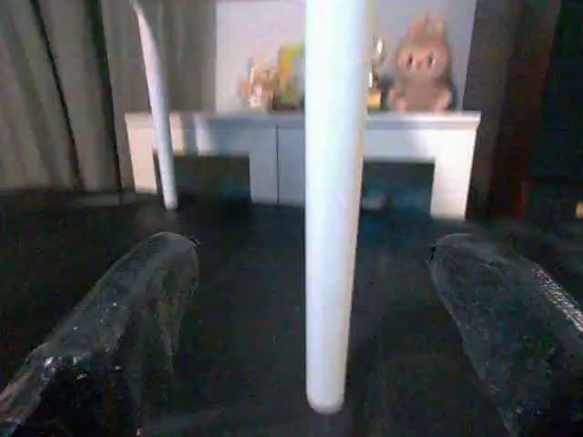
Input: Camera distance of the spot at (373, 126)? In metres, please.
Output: Roughly 0.65 metres
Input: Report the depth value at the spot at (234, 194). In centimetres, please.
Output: Roughly 77 centimetres
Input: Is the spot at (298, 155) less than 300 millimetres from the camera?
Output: No
